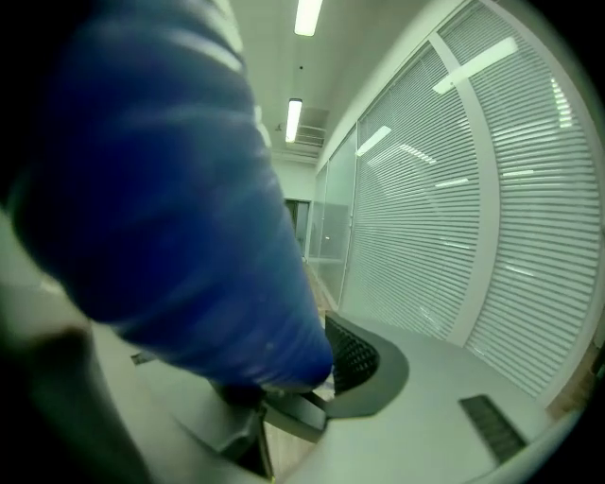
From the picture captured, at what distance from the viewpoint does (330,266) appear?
2.292 m

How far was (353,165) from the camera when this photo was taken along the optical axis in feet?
5.431

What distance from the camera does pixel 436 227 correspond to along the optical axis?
0.588m

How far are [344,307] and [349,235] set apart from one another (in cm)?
86.7

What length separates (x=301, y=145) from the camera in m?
3.500

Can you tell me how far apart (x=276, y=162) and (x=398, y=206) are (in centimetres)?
417.5

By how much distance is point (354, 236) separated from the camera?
1.561 metres

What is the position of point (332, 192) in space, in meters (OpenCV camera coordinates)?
(0.474, -0.915, 2.460)

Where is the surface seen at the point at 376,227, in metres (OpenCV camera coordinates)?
(0.609, -0.138, 1.153)

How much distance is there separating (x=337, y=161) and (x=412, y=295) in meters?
2.291

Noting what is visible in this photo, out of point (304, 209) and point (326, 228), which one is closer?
point (326, 228)

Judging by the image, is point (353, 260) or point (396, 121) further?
point (353, 260)

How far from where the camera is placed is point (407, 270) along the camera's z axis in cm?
77.3

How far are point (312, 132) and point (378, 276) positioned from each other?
3889 millimetres

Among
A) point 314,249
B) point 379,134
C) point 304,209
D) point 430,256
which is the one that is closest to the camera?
point 430,256

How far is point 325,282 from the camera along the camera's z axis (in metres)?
2.490

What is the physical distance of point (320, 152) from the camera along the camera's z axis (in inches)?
137.86

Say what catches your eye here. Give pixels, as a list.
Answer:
- blue grip (170, 208)
